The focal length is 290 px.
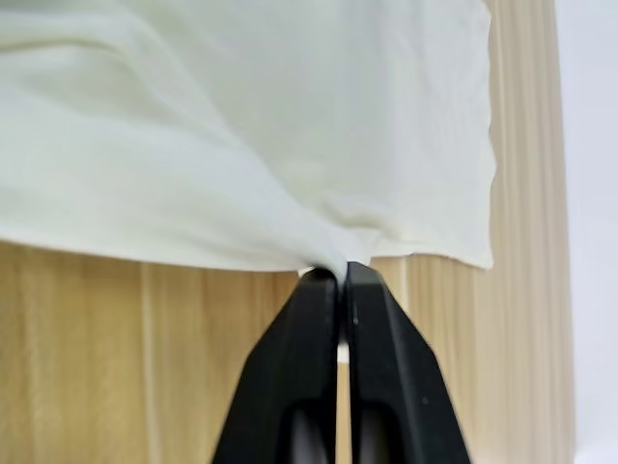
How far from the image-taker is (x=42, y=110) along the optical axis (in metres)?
0.096

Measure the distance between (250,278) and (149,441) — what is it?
0.068 meters

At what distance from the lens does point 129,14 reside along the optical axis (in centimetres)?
10.7

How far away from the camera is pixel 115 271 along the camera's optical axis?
9.9 cm

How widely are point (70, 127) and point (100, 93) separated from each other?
0.63 inches

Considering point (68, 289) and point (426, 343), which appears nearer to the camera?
point (426, 343)

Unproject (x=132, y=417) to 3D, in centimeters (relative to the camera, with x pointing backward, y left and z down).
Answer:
(-10.2, 6.4, 5.9)

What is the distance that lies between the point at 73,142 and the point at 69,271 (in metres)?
0.044

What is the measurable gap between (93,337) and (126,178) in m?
0.055

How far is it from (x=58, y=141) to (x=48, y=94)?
0.016 meters

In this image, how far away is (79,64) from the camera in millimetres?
100

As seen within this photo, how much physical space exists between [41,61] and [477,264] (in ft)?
1.028

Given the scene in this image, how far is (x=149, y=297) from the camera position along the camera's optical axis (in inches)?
4.10

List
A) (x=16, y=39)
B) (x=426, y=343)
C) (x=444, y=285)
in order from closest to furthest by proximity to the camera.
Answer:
(x=426, y=343)
(x=16, y=39)
(x=444, y=285)

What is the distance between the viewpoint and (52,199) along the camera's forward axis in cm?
9.4

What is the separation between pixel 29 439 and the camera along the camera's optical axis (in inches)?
3.33

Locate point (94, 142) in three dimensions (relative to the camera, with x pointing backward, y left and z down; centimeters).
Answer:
(-10.0, 7.6, -3.6)

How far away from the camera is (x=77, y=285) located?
0.306 ft

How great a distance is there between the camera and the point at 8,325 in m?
0.083

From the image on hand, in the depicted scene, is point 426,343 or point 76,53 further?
point 76,53

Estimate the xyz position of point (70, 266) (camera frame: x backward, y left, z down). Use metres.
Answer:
(-0.092, 0.078, 0.006)

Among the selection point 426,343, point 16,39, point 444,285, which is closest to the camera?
point 426,343

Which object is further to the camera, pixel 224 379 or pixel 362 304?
pixel 224 379
